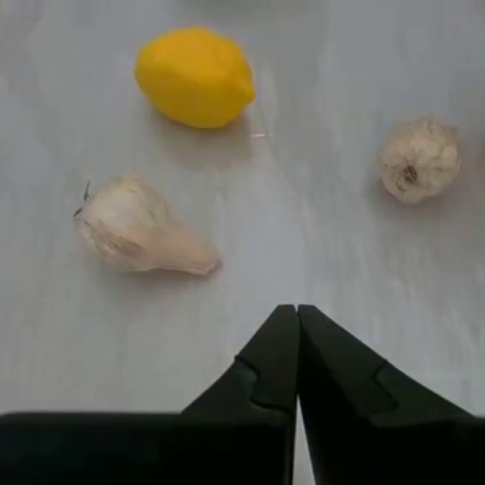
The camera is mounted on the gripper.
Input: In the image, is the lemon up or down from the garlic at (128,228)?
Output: up
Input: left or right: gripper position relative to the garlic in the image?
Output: right
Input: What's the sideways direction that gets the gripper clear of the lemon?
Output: right
